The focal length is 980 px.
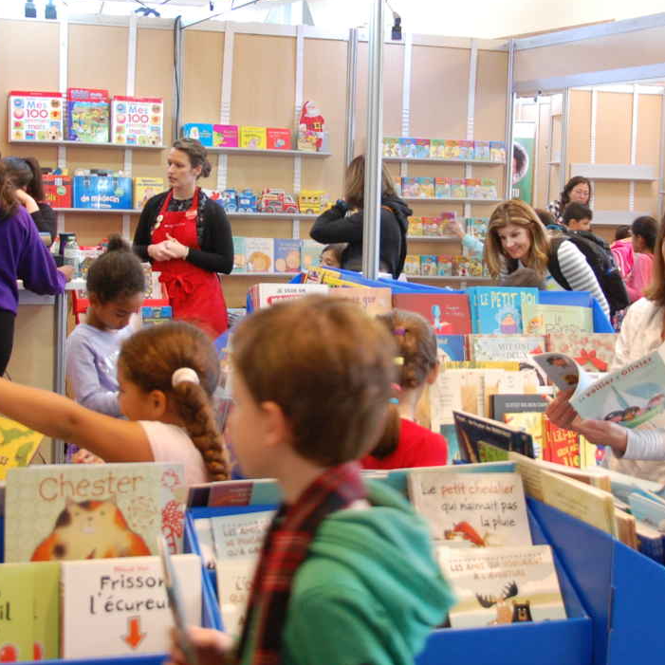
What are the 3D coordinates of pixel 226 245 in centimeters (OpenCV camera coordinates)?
(-53, -43, 483)

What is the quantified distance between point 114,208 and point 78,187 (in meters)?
0.33

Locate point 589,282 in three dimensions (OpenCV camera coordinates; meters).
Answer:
(1.16, -0.23, 4.43)

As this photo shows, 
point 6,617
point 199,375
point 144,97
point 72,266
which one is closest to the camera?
point 6,617

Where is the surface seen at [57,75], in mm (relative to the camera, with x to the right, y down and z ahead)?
(-2263, -2114, 7994)

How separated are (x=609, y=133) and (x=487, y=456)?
956 centimetres

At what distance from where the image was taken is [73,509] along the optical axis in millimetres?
1606

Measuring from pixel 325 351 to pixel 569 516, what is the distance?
2.87ft

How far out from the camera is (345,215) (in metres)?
5.97

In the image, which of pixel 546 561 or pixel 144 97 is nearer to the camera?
pixel 546 561

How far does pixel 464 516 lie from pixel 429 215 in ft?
24.6

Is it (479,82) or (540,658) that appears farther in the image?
(479,82)

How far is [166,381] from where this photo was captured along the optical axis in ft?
6.79

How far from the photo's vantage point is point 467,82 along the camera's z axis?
9216 millimetres

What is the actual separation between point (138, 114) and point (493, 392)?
223 inches

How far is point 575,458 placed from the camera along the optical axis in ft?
10.3

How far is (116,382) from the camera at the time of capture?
327cm

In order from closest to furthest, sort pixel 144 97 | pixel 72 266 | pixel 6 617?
pixel 6 617 → pixel 72 266 → pixel 144 97

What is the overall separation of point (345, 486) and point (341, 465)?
1.1 inches

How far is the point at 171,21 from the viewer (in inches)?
322

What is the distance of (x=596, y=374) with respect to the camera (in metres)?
2.74

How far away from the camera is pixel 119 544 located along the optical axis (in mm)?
1612
